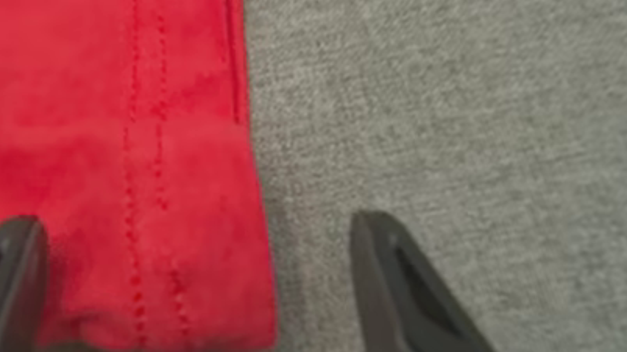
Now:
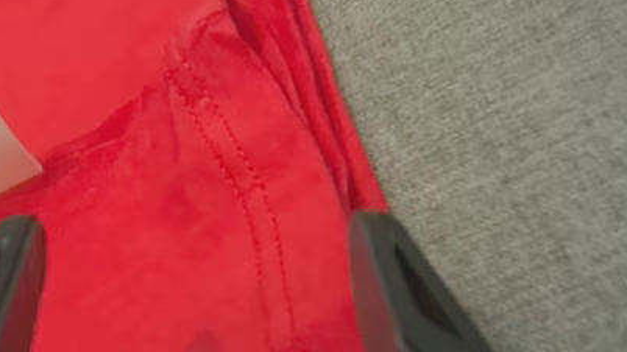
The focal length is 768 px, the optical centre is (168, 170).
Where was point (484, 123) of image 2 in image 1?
out of view
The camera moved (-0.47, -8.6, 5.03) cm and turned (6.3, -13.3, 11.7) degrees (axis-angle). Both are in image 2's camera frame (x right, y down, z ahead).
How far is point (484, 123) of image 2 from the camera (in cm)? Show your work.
In image 1: out of view, so can't triangulate
Depth by eye ≈ 12.7 cm
